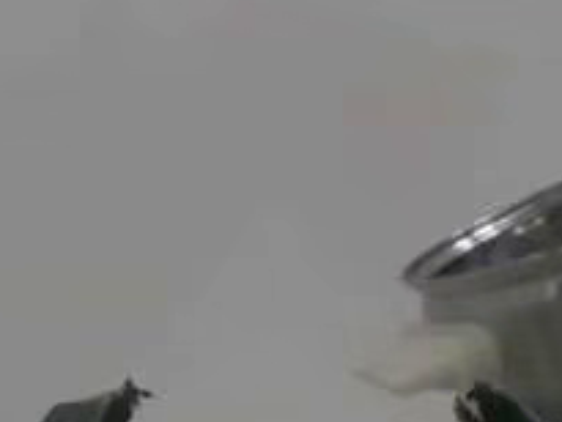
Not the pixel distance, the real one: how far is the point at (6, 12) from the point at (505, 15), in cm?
about 39.5 cm
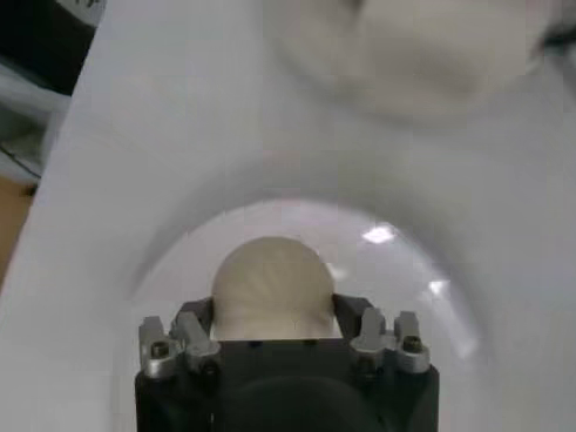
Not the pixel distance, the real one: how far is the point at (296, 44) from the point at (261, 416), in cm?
about 33.8 cm
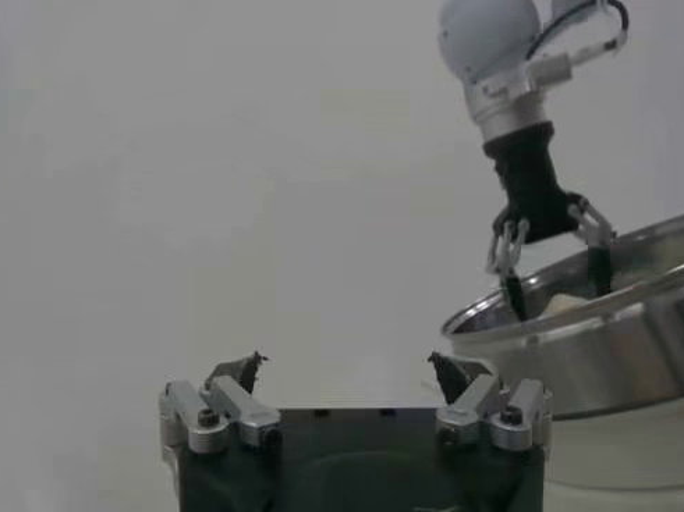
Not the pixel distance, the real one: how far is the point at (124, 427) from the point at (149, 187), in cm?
about 34.9 cm
